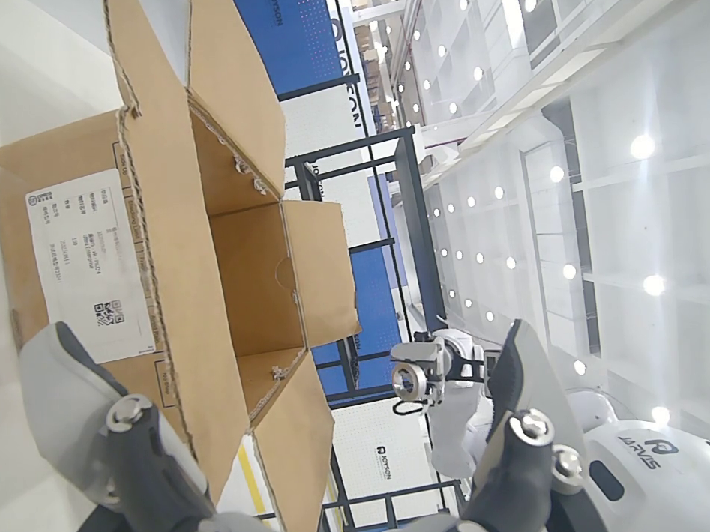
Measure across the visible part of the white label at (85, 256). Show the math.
True size ≈ 12.8 cm
Edge pixels: (69, 180), (108, 361)
Size in the image = √((108 - 69)² + (361 - 180)²) = 185 px
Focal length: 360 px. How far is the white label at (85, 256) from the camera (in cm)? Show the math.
Depth = focal length · true size / size in the image = 360 · 12.8 / 185 = 24.9 cm
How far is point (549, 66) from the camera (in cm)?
400.3
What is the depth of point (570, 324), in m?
5.15
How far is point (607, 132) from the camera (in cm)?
414.7
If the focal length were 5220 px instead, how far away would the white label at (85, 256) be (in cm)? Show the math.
Depth = focal length · true size / size in the image = 5220 · 12.8 / 185 = 361.2 cm
